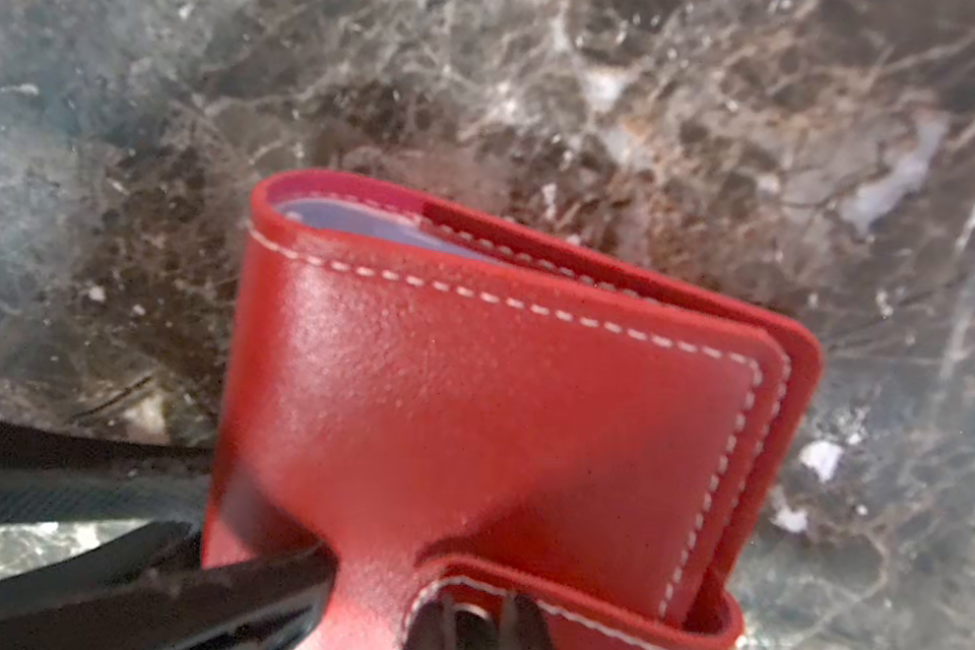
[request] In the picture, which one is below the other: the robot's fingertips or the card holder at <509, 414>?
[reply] the robot's fingertips
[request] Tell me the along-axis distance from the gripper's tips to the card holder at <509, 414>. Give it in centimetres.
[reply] ~0.8 cm
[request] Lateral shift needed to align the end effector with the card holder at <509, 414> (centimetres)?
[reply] 0.6 cm right
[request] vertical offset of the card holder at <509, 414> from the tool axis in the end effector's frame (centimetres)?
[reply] 3.0 cm up
